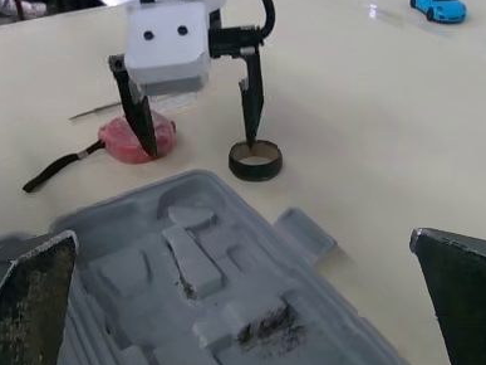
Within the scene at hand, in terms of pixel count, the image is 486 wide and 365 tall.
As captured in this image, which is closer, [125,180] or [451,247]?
[451,247]

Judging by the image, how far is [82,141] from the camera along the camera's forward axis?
1.379ft

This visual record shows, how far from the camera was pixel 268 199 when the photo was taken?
13.83 inches

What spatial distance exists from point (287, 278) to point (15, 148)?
0.277 m

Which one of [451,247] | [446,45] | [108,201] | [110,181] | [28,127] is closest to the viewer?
[451,247]

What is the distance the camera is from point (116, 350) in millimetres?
231

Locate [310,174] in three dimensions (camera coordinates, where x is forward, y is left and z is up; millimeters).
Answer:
(377, -50, 6)

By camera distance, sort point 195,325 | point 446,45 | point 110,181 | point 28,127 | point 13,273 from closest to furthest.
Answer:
1. point 13,273
2. point 195,325
3. point 110,181
4. point 28,127
5. point 446,45

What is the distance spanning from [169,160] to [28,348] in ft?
1.072

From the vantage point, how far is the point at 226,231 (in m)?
0.304

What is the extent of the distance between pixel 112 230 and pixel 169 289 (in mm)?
66

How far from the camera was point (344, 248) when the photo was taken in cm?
31.1

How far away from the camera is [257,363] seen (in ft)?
0.767

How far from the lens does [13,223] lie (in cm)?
33.6

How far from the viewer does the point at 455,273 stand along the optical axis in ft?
0.289

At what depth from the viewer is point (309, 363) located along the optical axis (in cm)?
23.5

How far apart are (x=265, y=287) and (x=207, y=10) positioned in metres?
0.160

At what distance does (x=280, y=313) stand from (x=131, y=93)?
0.176m

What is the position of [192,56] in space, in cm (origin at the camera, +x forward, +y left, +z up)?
(26.2, 2.7, 6.6)

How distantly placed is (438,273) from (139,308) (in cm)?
19.6

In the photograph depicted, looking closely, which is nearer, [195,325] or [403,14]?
[195,325]

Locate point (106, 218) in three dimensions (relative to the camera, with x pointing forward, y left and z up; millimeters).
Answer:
(313, 89, -23)

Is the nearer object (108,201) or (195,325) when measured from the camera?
(195,325)
